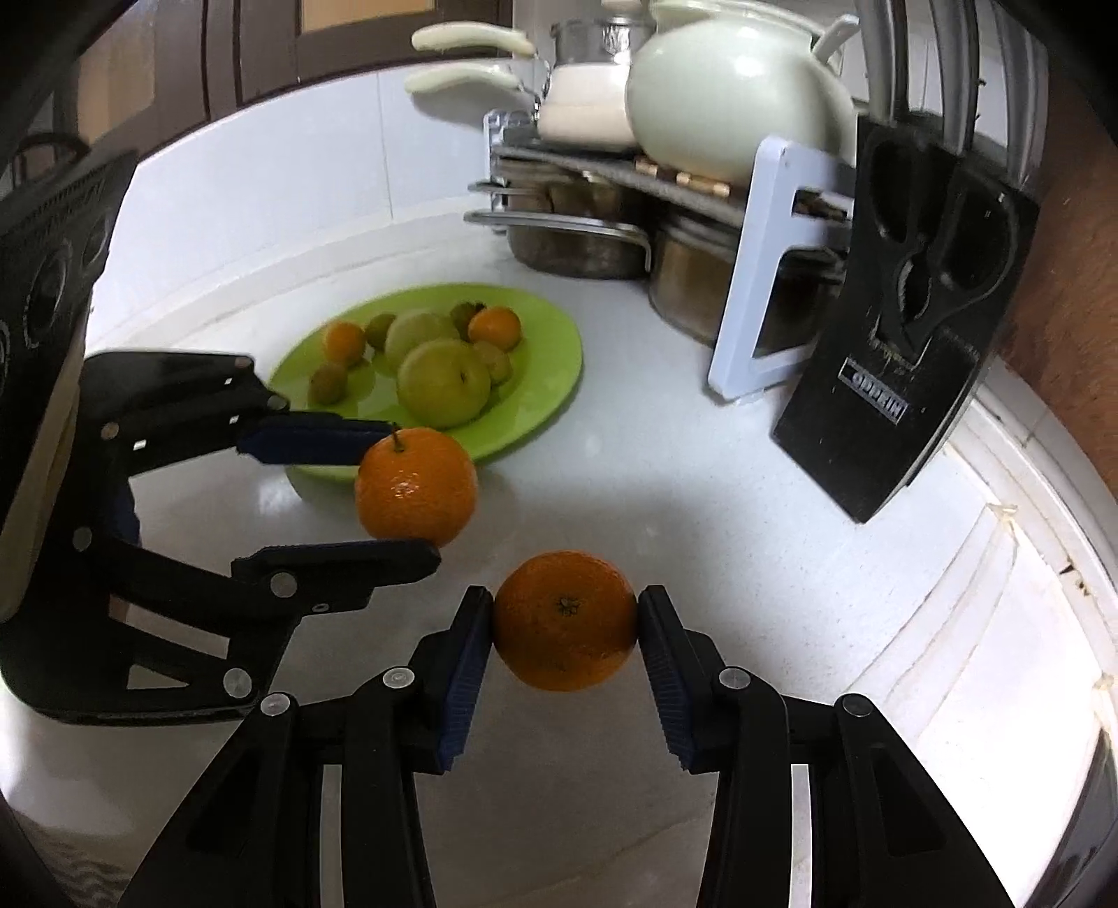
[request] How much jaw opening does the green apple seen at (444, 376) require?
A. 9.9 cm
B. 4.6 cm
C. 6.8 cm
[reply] B
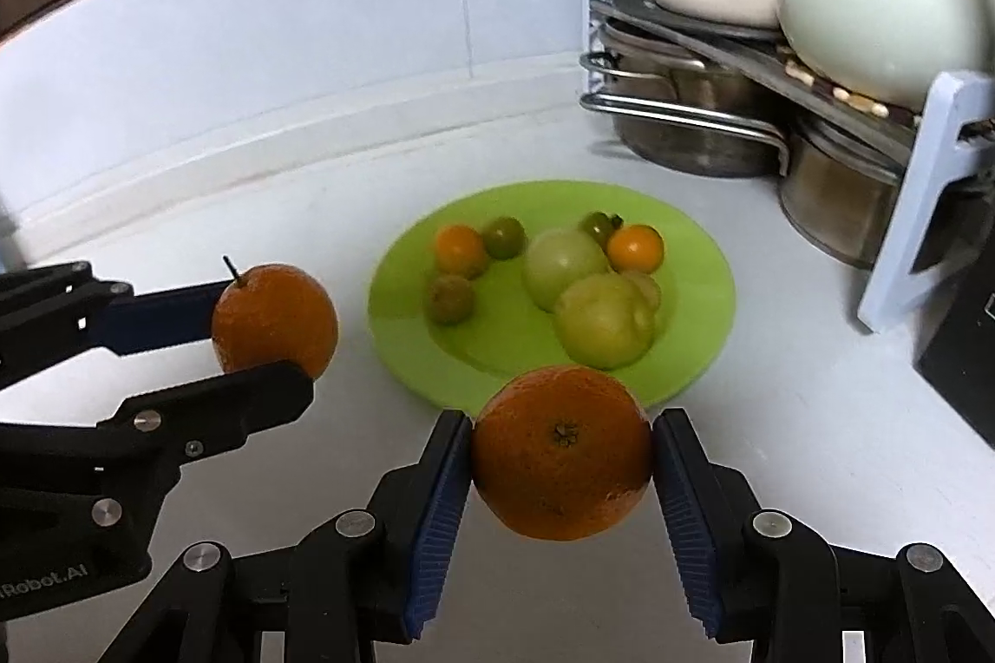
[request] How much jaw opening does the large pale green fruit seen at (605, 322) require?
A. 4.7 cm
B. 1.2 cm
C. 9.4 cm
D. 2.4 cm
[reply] A
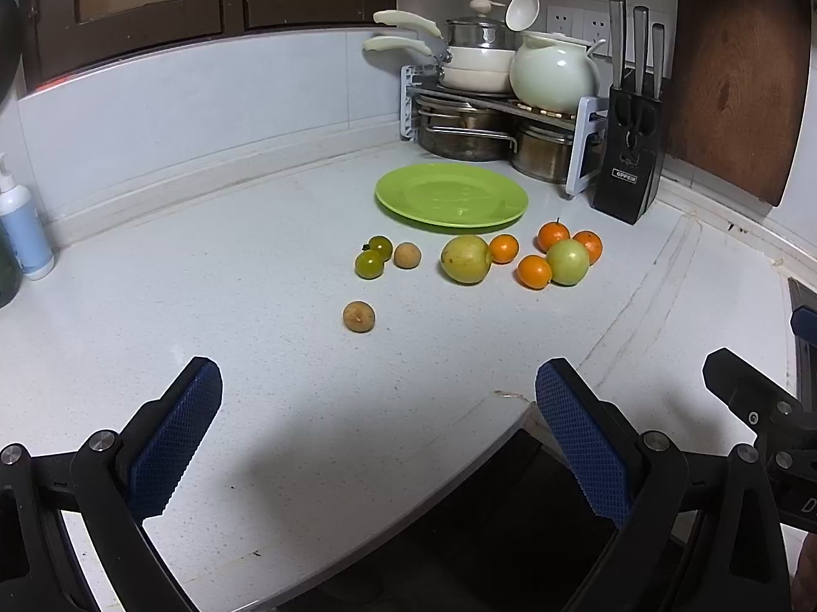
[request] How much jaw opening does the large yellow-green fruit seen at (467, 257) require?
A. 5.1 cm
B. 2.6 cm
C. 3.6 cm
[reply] A
